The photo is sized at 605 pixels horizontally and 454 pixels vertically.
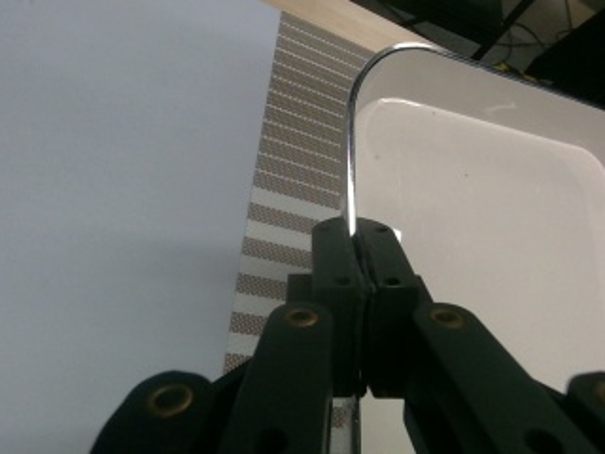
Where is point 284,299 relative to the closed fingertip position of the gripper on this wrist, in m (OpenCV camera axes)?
(-0.023, 0.036, 0.135)

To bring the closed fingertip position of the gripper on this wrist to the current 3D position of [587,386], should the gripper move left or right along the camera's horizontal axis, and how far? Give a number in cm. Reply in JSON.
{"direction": "right", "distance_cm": 2.9}

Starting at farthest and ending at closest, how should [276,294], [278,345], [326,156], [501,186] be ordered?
[326,156], [276,294], [501,186], [278,345]

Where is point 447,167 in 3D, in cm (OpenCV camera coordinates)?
(6.7, -2.7, 18.8)

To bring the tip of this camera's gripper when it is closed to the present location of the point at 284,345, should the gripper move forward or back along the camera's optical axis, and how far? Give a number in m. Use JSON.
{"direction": "back", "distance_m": 0.047}

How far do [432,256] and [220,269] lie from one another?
12.1cm

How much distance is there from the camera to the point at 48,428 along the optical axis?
0.610ft

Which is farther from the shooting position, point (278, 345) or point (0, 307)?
point (0, 307)

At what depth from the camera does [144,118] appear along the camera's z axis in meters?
0.245

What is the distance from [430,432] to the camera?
0.225 feet

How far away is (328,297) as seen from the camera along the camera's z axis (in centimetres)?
8.0

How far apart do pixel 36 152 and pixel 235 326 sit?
140mm

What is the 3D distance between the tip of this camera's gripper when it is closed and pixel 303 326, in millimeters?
45

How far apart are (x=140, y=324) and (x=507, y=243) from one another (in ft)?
0.607

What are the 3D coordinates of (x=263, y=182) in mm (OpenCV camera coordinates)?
(-25, -29, 265)

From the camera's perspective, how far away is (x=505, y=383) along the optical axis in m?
0.057

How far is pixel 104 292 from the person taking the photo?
0.692ft

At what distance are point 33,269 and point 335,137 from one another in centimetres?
20.3

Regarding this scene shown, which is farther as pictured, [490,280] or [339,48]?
[339,48]

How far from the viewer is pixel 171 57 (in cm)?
26.4

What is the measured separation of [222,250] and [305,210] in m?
0.063

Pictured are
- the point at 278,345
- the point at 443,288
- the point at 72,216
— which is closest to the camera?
the point at 278,345

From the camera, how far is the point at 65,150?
222 millimetres

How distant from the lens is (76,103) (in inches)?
9.12

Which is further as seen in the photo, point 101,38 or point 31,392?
point 101,38

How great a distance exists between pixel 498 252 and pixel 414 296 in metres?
0.125

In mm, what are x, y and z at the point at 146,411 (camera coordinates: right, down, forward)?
(-21, 25, 55)
